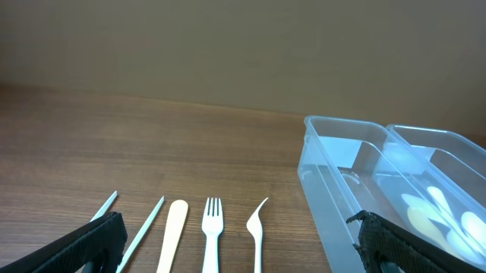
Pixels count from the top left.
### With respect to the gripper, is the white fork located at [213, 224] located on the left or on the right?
Left.

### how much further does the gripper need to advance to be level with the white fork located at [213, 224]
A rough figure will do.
About 152 mm.

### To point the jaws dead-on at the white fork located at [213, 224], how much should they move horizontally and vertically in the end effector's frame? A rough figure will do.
Left by 36 mm / down by 156 mm.

